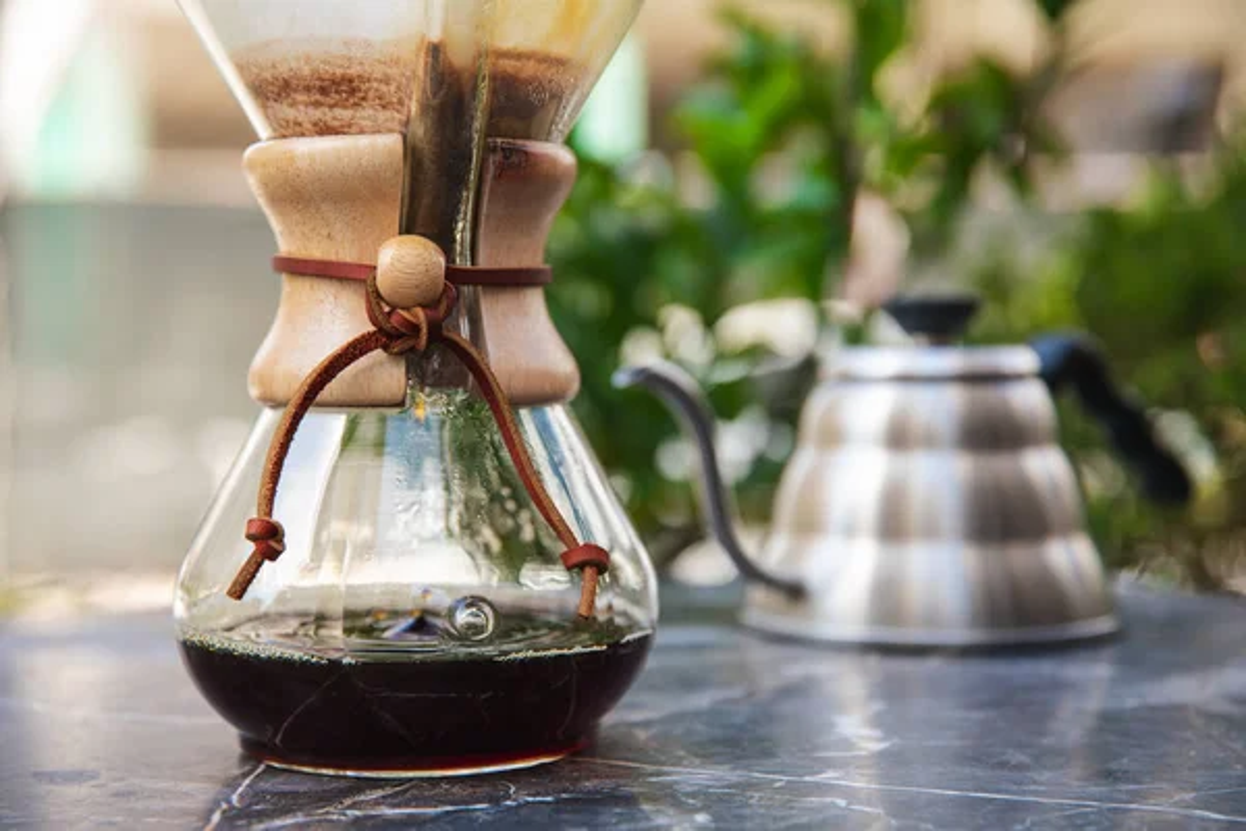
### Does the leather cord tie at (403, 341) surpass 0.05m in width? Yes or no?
yes

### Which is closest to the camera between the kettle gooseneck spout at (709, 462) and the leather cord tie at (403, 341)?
the leather cord tie

